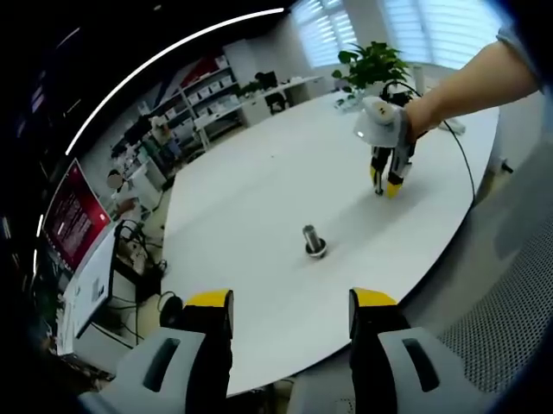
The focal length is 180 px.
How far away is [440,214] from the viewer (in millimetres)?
272

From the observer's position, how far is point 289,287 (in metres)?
0.293

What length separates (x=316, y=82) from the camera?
333.1 cm

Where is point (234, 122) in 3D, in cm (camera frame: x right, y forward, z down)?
(-140.9, 430.8, -230.7)

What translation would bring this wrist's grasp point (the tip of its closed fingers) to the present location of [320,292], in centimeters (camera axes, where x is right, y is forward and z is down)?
(5.4, 14.5, 8.2)

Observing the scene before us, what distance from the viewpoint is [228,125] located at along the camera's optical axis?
4.299m

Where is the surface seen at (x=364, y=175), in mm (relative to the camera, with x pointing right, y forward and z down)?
(191, 426, -87)

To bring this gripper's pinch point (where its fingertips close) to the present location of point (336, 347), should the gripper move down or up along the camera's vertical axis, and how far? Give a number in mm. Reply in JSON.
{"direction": "down", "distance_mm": 143}

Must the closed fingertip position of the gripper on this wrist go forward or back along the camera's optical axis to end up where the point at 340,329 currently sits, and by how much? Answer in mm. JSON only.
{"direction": "forward", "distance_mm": 92}

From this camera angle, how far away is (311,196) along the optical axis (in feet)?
1.431

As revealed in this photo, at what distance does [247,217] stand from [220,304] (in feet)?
1.254

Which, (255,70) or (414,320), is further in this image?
(255,70)

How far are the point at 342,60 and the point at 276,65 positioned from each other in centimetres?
500.8

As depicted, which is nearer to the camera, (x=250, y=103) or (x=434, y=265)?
(x=434, y=265)

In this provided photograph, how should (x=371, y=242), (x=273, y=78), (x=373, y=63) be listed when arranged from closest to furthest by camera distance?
(x=371, y=242), (x=373, y=63), (x=273, y=78)

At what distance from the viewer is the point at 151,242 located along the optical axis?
6.901 ft

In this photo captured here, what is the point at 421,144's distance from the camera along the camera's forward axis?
44.0cm

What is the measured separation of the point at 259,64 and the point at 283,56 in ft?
2.666

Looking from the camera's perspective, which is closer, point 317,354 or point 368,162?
point 317,354

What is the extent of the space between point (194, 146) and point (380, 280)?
5.046m

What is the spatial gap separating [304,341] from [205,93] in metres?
6.283

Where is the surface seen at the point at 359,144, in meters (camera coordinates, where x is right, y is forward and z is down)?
(0.234, 0.537, -0.214)

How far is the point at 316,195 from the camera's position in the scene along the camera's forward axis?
434mm

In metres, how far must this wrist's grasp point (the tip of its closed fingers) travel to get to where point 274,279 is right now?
0.205

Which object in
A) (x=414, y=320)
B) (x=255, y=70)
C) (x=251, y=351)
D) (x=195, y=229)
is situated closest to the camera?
(x=414, y=320)

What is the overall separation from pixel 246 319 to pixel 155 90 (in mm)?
6570

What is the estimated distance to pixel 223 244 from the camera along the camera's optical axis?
0.422m
